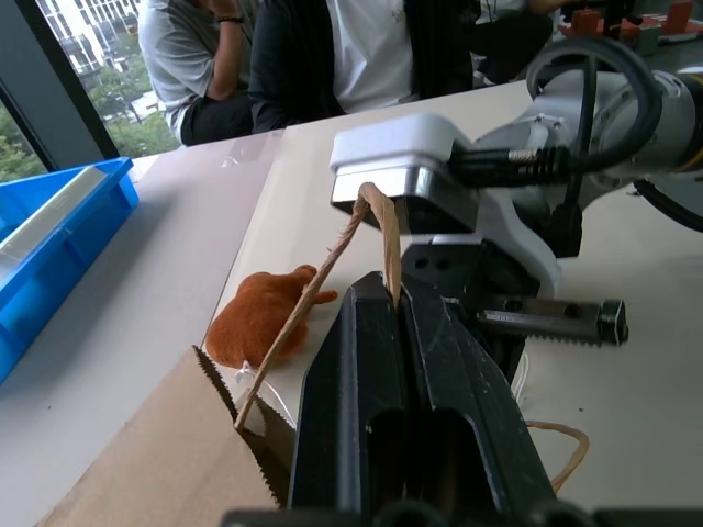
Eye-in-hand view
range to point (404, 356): 2.7 inches
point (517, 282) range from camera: 7.4 inches
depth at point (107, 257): 19.8 inches
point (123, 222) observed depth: 22.1 inches
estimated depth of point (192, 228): 20.2 inches
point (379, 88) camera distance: 35.6 inches
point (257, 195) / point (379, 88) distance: 19.2 inches
